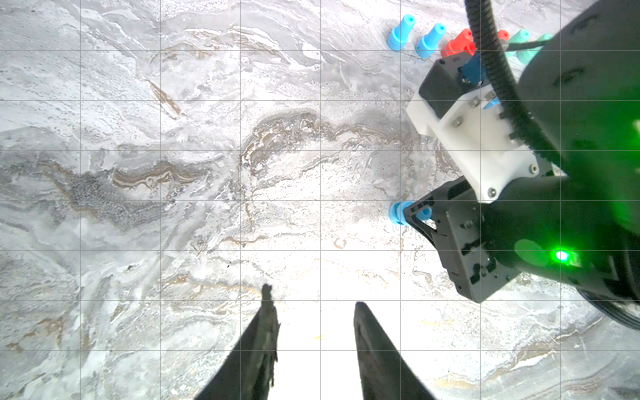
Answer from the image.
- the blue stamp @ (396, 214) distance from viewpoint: 0.263 m
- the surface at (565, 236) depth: 0.109 m
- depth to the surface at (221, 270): 0.219 m
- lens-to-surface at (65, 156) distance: 0.215 m
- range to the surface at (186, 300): 0.208 m
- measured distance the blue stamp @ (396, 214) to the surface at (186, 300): 0.232 m
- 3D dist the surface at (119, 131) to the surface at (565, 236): 0.353 m
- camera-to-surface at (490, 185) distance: 0.140 m
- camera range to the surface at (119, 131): 0.229 m
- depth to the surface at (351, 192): 0.265 m
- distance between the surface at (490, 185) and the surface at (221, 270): 0.230 m
